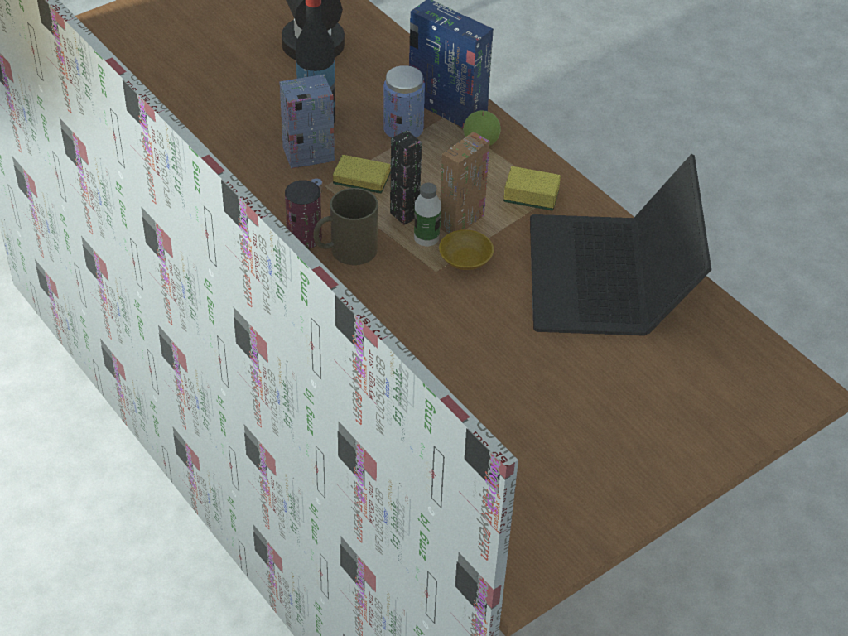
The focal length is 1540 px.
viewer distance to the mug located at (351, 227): 2.80m
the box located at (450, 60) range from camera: 3.06m
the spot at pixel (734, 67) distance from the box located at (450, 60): 1.65m
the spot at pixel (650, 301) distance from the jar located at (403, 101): 0.66m
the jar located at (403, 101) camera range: 3.04m
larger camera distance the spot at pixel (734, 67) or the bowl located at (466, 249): the spot at pixel (734, 67)
